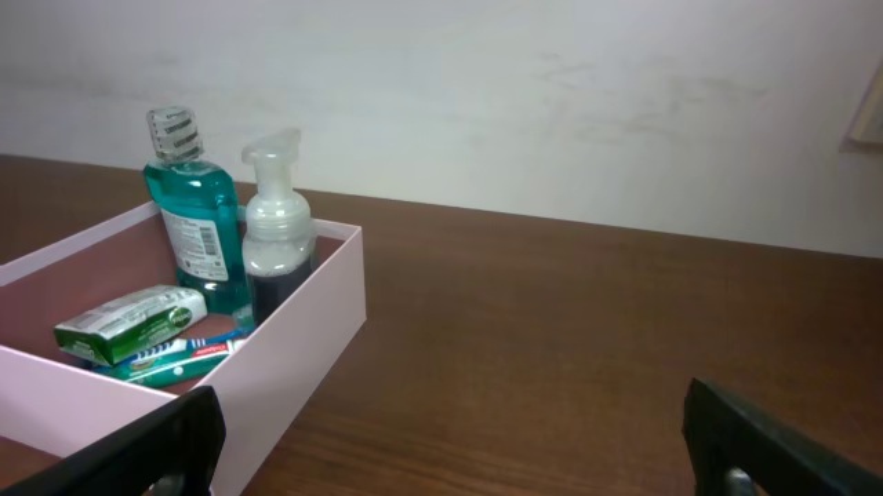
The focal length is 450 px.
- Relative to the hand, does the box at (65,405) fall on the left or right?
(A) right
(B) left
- (B)
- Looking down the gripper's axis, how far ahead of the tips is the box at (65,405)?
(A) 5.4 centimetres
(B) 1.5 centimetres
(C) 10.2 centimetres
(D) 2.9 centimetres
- (C)
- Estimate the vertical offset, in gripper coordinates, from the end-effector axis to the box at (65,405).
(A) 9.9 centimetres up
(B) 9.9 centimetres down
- (B)
